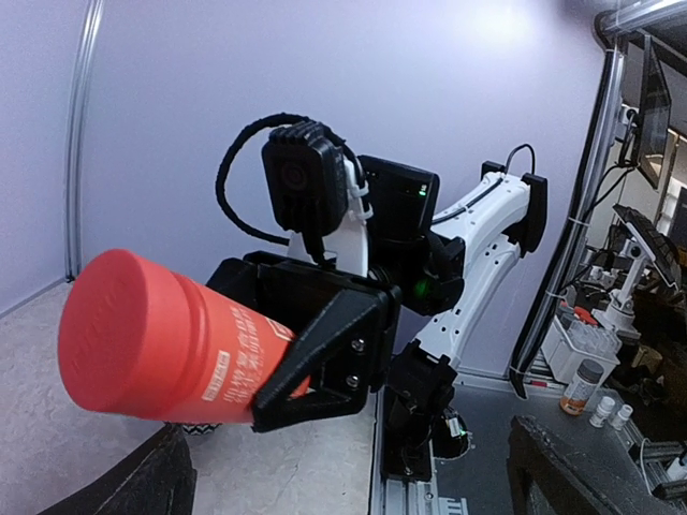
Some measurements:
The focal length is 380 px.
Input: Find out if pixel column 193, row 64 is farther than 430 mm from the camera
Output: Yes.
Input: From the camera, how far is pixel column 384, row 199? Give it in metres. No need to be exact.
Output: 0.26 m.
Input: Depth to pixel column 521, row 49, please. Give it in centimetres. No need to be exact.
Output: 54 cm.
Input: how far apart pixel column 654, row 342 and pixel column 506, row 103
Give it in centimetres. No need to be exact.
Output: 308 cm.
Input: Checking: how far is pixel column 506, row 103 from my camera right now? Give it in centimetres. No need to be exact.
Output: 58 cm.
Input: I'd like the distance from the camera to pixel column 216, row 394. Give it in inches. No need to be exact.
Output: 4 in.
